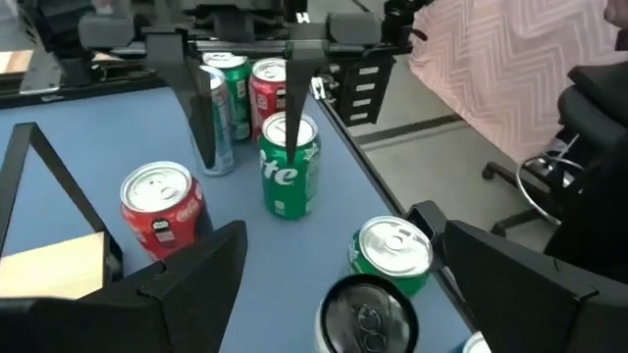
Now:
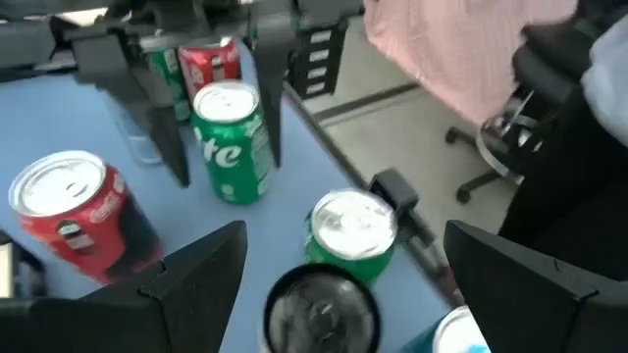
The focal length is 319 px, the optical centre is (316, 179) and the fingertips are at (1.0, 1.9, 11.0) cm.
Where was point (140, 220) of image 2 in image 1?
[208, 223]
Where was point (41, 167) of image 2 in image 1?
[144, 171]
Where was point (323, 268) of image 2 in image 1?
[369, 279]
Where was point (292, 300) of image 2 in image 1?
[343, 305]
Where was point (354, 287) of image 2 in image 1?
[395, 298]
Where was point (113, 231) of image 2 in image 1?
[190, 231]
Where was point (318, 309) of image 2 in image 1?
[364, 312]
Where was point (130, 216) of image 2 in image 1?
[202, 219]
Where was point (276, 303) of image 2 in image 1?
[330, 306]
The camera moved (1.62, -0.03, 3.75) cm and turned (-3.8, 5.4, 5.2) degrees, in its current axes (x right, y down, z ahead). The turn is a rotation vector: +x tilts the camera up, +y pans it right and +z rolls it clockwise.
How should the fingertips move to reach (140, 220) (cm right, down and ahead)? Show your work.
Same point in image 1: (208, 223)
Lens distortion: small
Without the rotation = (208, 223) rotated by (3.8, -5.4, -5.2) degrees = (178, 214)
Disparity in x = 178 − 140 = 38 px
Pixels from centre = 178 − 316 = -138 px
Depth = (focal length × move right − pixels from centre × move ahead) / disparity = (319 × 1.62 − (-138) × 3.75) / 38 = (516.78 − (-517.5)) / 38 = 1034.28 / 38 = 27.2 cm
Right of the camera = (x − centre x) × depth / focal length = (140 − 316) × 27.2 / 319 = -15.0 cm
Down from the camera = (y − centre y) × depth / focal length = (220 − 179) × 27.2 / 319 = 3.5 cm
Offset = (right, down, depth) − fingertips = (-15.0, 3.5, 27.2) − (1.0, 1.9, 11.0) = (-16.0, 1.6, 16.2) cm
Between the fingers? no
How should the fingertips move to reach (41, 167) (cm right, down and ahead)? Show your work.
Same point in image 1: (144, 171)
Lens distortion: small
Without the rotation = (144, 171) rotated by (3.8, -5.4, -5.2) degrees = (102, 167)
Disparity in x = 102 − 41 = 61 px
Pixels from centre = 102 − 316 = -214 px
Depth = (focal length × move right − pixels from centre × move ahead) / disparity = (319 × 1.62 − (-214) × 3.75) / 61 = (516.78 − (-802.5)) / 61 = 1319.28 / 61 = 21.6 cm
Right of the camera ≈ -18.9 cm
Down from the camera ≈ -0.9 cm
Offset = (right, down, depth) − fingertips = (-18.9, -0.9, 21.6) − (1.0, 1.9, 11.0) = (-19.9, -2.8, 10.6) cm
Between the fingers? no
